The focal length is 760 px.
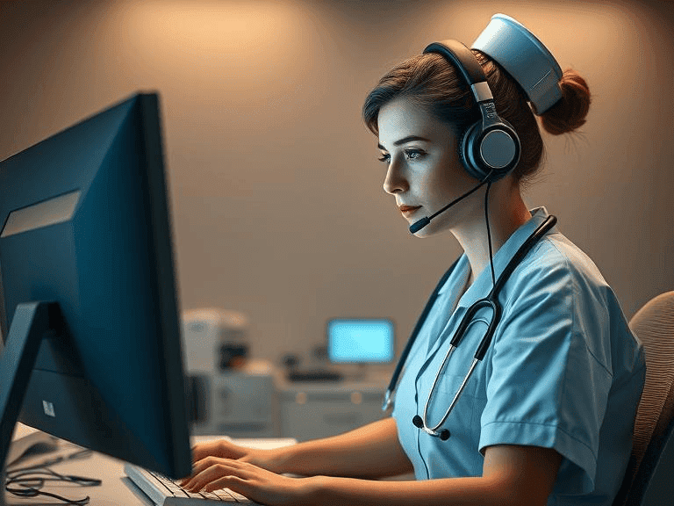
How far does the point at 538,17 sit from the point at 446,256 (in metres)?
1.47

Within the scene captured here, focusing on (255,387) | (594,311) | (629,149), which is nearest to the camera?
(594,311)

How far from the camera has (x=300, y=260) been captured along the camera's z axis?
4180 mm

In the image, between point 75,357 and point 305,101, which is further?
point 305,101

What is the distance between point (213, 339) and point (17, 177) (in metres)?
2.59

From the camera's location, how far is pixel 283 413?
3.64 m

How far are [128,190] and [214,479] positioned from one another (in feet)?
1.55

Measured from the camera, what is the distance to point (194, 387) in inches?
137

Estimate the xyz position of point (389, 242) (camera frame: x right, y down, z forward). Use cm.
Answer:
(29, -6, 421)

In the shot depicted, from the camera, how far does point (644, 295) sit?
4.39m

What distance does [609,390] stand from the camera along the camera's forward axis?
1.10 metres

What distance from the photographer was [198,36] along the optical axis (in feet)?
13.6

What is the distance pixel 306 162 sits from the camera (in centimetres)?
418

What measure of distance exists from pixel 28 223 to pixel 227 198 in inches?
127

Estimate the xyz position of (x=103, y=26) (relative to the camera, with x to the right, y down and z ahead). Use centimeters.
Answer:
(-126, -122, 411)

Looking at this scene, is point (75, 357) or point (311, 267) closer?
point (75, 357)

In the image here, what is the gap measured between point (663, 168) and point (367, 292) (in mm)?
1866

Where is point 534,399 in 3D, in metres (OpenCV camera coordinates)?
(0.26, 0.19, 1.01)

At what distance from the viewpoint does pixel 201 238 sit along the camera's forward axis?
415 centimetres

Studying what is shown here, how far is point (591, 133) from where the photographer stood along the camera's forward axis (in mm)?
4352

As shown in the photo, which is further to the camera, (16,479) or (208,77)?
(208,77)

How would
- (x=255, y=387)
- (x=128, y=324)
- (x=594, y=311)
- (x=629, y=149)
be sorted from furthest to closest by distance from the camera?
(x=629, y=149), (x=255, y=387), (x=594, y=311), (x=128, y=324)

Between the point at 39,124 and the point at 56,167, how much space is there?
3.49 meters
